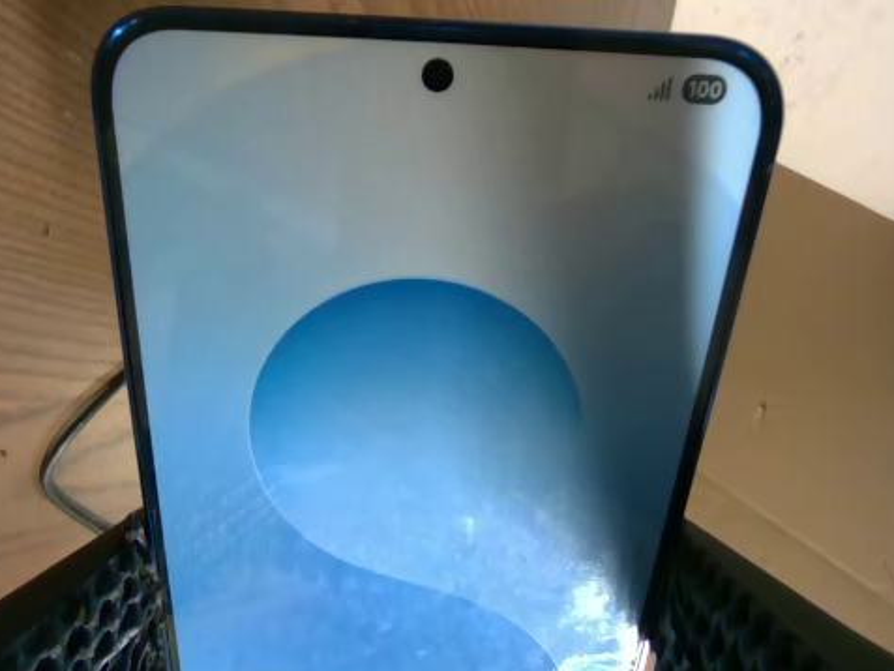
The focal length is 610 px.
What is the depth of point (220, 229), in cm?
7.1
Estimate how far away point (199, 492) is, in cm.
8.3
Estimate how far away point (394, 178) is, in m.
0.069
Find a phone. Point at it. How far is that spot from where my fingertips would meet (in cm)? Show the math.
Where the fingertips would meet: at (405, 553), depth ~ 9.5 cm
Phone: at (433, 205), depth ~ 7.0 cm
Forward = object depth - fingertip depth = 7.0 - 9.5 = -2.5 cm
Right of the fingertips ~ 0.4 cm
Down from the fingertips ~ -4.9 cm
Distance = sqrt(forward**2 + right**2 + down**2) = sqrt((-2.5)**2 + 0.4**2 + (-4.9)**2) = 5.5 cm
